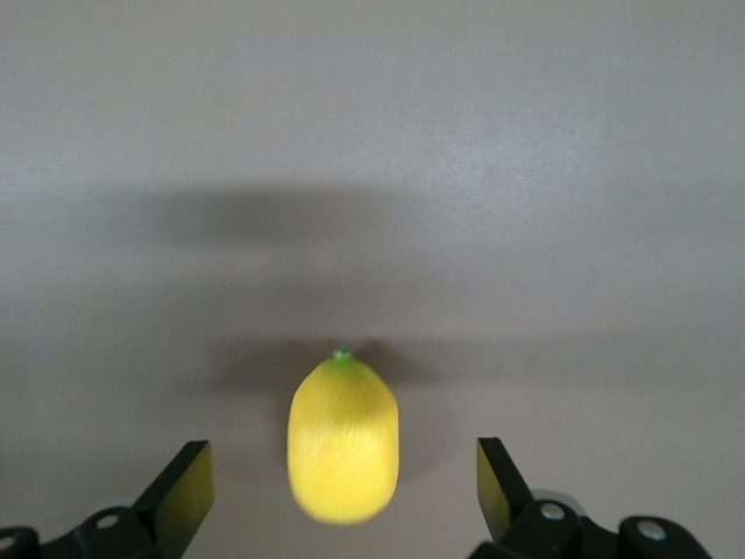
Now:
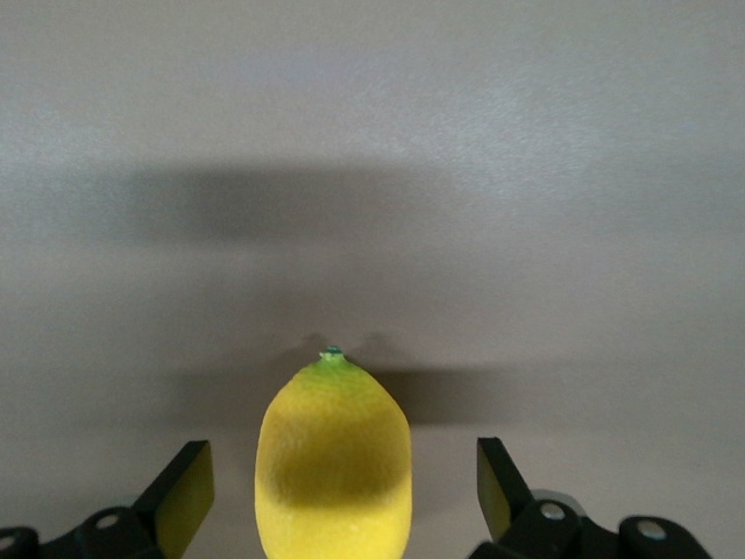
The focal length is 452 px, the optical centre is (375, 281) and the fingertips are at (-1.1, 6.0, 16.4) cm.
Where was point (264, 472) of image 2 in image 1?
[293, 448]
